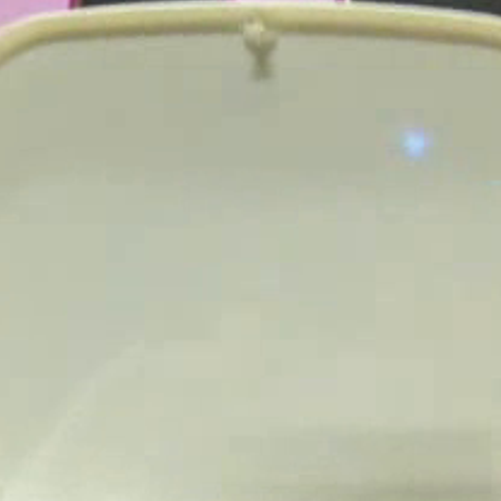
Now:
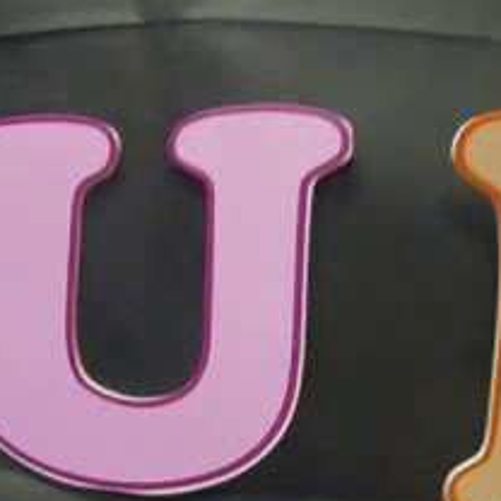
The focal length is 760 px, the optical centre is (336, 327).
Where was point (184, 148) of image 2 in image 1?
out of view
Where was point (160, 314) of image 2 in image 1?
hidden
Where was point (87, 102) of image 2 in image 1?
out of view
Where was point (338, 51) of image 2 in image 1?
out of view
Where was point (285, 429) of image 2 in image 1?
hidden
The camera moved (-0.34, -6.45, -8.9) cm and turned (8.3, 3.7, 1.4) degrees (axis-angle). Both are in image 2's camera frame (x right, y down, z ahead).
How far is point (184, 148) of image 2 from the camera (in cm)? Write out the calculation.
In image 1: out of view, so can't triangulate
Estimated depth ≈ 49.1 cm
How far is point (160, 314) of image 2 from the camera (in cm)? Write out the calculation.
In image 1: hidden, so can't triangulate
Estimated depth ≈ 50.5 cm
